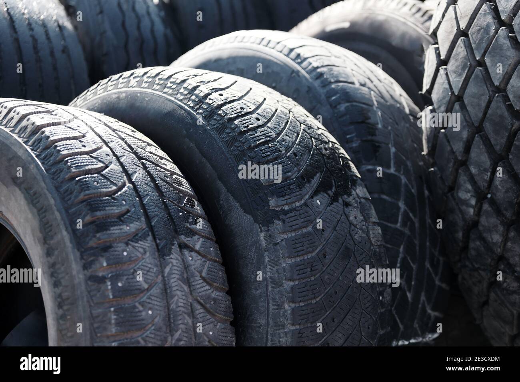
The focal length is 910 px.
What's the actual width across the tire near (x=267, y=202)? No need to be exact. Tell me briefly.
Around 197 mm, I'd say.

